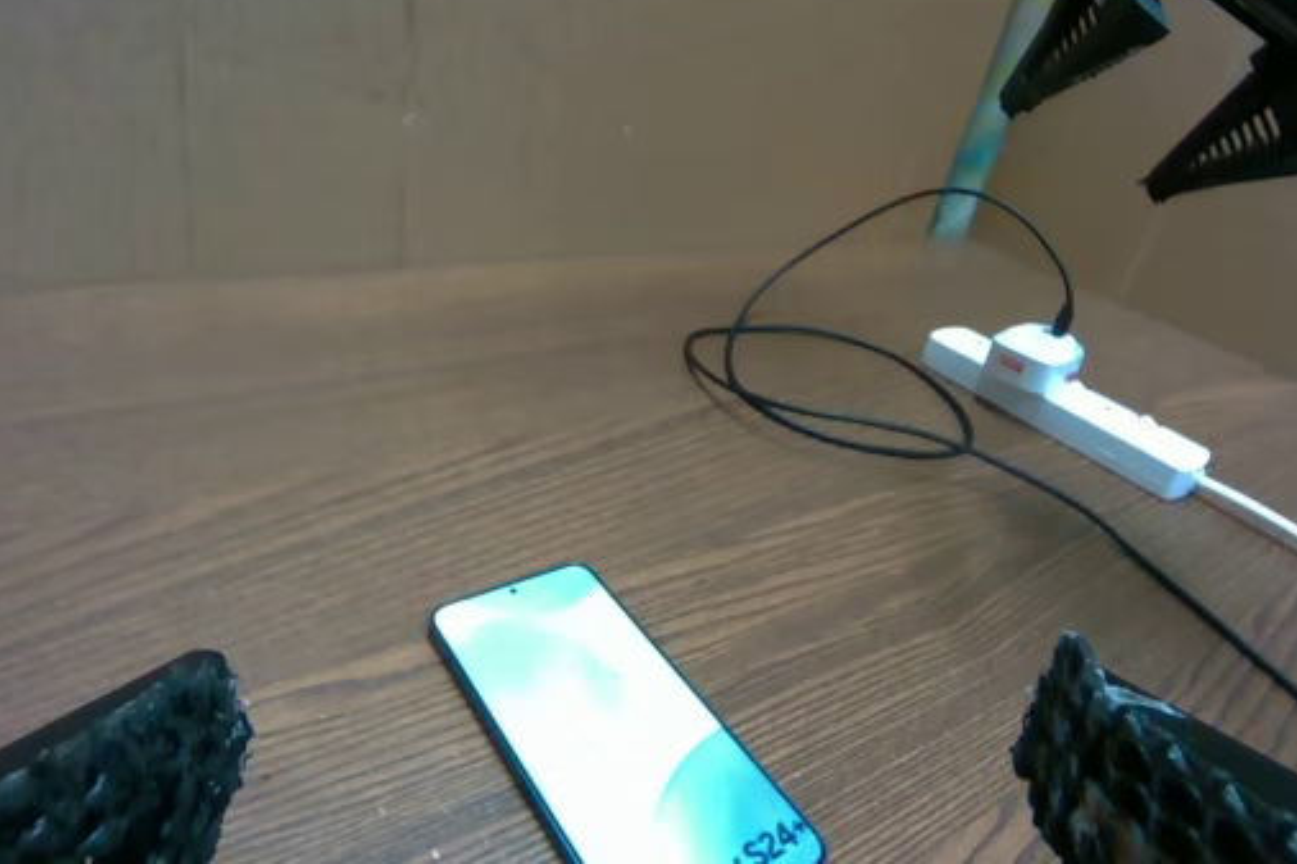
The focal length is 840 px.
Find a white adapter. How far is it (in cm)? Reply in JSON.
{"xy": [1021, 367], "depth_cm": 58.1}
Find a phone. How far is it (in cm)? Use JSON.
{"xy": [652, 788], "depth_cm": 27.9}
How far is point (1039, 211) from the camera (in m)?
0.99
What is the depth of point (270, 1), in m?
0.52
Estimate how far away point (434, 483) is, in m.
0.41
